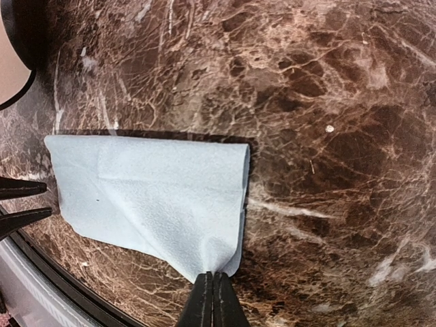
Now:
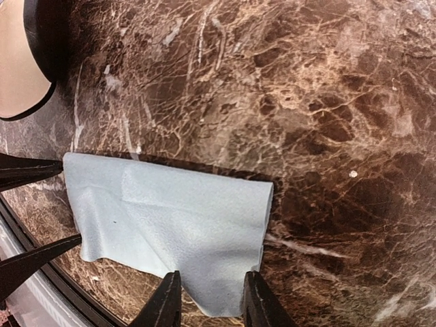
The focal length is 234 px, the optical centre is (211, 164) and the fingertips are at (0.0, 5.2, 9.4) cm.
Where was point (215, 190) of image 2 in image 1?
[189, 156]
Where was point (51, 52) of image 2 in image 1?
[29, 40]
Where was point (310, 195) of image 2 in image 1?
[287, 153]
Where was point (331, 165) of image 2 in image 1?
[306, 121]
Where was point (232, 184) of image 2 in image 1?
[207, 148]
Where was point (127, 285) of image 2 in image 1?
[115, 266]
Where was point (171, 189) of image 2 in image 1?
[146, 160]
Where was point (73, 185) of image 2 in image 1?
[55, 166]
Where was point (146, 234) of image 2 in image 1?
[124, 211]
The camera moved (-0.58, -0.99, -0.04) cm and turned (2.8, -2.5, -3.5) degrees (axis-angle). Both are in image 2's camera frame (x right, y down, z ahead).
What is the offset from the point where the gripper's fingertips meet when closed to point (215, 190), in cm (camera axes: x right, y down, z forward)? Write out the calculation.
Same point in image 1: (189, 156)
Lens distortion: small
With the camera's turn undone = (189, 156) rotated by (-2.8, 2.5, 3.5) degrees = (199, 166)
Disparity in y = 166 - 190 = -24 px
Pixels from centre = 166 - 164 = 2 px
Depth = (focal length * move down - pixels from centre * move ahead) / disparity = (234 * (-0.99) - 2 * (-0.04)) / (-24) = (-231.66 - (-0.08)) / (-24) = -231.58 / (-24) = 9.6 cm
Right of the camera = (x - centre x) * depth / focal length = (215 - 211) * 9.6 / 234 = 0.2 cm
Down from the camera = (y - centre y) * depth / focal length = (190 - 164) * 9.6 / 234 = 1.1 cm
From the fingertips = (right, down, depth) - fingertips = (0.2, 1.1, 9.6) - (0.0, 5.2, 9.4) = (0.2, -4.1, 0.2) cm
Between the fingers? no
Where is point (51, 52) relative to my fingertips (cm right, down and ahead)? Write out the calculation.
Same point in image 1: (29, 40)
Lens distortion: too large to triangulate
Estimated depth: about 10.7 cm
Right of the camera: about -9.6 cm
Down from the camera: about -6.7 cm
From the fingertips = (right, down, depth) - fingertips = (-9.6, -6.7, 10.7) - (0.0, 5.2, 9.4) = (-9.6, -11.9, 1.3) cm
Between the fingers? no
